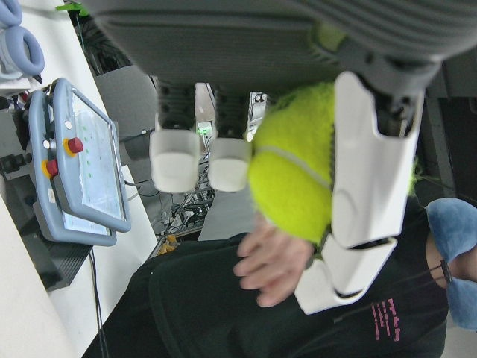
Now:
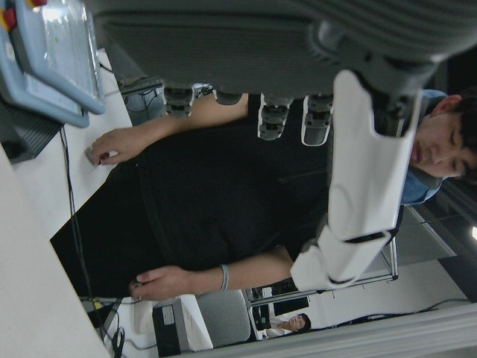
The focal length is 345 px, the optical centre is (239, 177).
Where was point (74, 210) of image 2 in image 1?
[101, 324]
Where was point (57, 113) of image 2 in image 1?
[89, 240]
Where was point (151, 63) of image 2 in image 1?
on the gripper
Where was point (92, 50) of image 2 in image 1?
[118, 172]
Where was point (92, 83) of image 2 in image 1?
[119, 204]
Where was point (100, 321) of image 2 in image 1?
out of view
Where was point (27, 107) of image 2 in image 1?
[64, 241]
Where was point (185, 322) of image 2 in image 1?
out of view
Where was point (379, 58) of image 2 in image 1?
on the gripper
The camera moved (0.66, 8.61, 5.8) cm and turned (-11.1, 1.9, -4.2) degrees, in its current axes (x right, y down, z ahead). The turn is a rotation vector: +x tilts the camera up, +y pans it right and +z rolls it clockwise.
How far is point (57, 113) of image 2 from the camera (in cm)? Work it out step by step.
In image 1: (89, 240)
Lens distortion: small
Without the rotation = (89, 240) rotated by (11.1, -1.9, 4.2) degrees = (75, 161)
Parallax in y = 161 - 113 = 48 px
Pixels from centre = 161 - 177 = -16 px
Depth = (focal length * move down - pixels from centre * move ahead) / parallax = (345 * 8.61 - (-16) * 5.8) / 48 = (2970.45 - (-92.8)) / 48 = 3063.25 / 48 = 63.8 cm
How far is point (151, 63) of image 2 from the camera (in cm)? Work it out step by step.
In image 1: it moves with the camera, so can't triangulate
Depth ~ 9.8 cm
